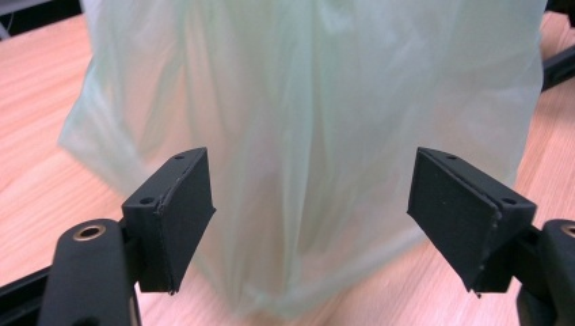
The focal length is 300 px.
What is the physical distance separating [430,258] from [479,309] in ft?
0.099

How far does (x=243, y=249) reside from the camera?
0.164 m

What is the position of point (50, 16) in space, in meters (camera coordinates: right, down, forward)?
(-1.350, -0.834, 1.667)

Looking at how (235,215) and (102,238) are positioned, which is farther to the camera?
(235,215)

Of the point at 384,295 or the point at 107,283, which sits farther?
the point at 384,295

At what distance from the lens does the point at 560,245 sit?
0.063 metres

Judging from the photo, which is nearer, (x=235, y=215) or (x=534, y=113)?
(x=235, y=215)

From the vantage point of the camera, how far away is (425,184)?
0.098 meters

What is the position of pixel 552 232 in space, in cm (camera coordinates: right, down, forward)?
(6.0, 1.6, 6.7)

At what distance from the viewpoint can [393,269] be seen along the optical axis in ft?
0.514

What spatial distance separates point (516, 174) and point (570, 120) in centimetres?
8.8

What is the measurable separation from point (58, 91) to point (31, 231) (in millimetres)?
154

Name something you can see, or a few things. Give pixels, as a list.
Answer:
- bag (305, 102)

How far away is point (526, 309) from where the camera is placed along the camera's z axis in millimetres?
66

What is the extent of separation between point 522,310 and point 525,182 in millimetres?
164

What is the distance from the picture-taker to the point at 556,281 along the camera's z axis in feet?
0.190

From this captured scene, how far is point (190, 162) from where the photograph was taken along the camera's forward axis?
9.3 cm

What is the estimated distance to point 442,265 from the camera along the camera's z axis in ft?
0.517
